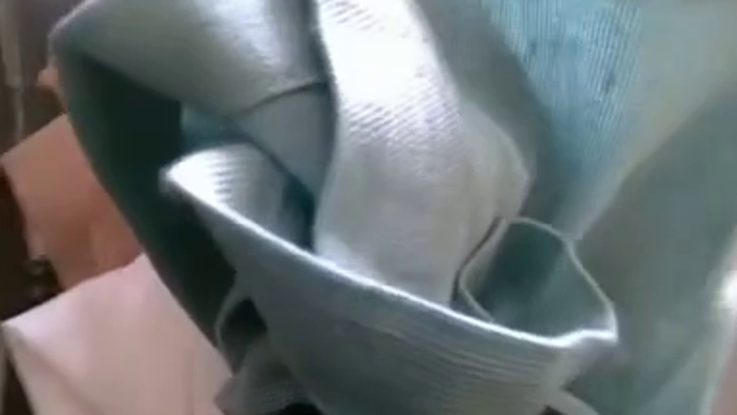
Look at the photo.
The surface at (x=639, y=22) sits 9.0 cm from the camera.
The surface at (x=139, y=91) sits 8.5 cm from the camera.
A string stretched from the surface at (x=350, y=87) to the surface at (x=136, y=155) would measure 3.5 cm.
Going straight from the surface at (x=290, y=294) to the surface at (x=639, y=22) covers 6.2 cm.
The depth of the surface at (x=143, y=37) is 7.8 cm.
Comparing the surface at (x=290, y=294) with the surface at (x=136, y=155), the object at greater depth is the surface at (x=136, y=155).
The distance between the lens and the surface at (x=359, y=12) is 7.8 cm.
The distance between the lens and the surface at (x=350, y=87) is 7.4 cm.
